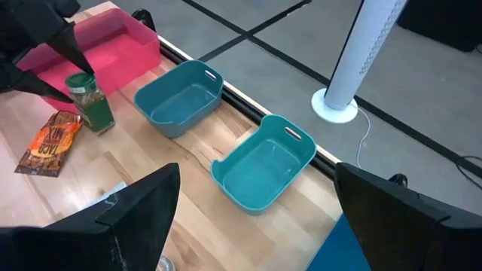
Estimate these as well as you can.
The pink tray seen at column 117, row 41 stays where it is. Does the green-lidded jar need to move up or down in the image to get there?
up
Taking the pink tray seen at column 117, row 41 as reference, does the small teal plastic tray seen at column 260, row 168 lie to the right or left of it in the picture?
right
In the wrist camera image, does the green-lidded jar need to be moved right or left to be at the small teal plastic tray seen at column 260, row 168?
right
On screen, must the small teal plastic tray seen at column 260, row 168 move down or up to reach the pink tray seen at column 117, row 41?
up
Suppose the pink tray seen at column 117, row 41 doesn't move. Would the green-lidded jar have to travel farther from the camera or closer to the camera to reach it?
farther
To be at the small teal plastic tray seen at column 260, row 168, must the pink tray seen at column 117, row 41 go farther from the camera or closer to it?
closer
